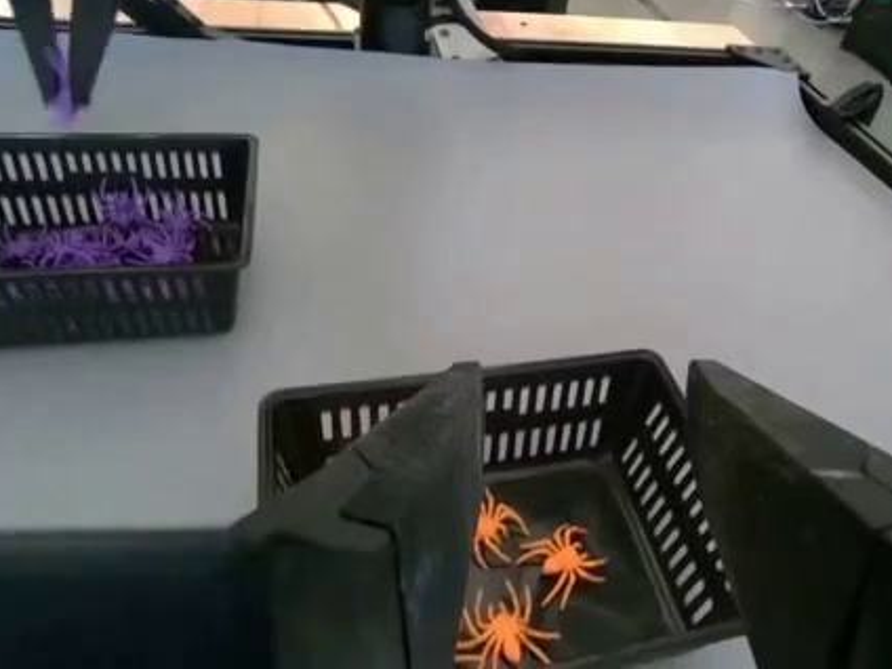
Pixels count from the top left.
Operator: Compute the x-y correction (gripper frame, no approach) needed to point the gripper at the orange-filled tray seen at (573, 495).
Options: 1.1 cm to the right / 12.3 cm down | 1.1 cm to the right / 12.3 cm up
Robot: 1.1 cm to the right / 12.3 cm down
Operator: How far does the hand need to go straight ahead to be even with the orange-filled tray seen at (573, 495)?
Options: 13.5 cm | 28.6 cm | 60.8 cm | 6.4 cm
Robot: 13.5 cm
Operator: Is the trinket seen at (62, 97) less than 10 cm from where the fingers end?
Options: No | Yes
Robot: No
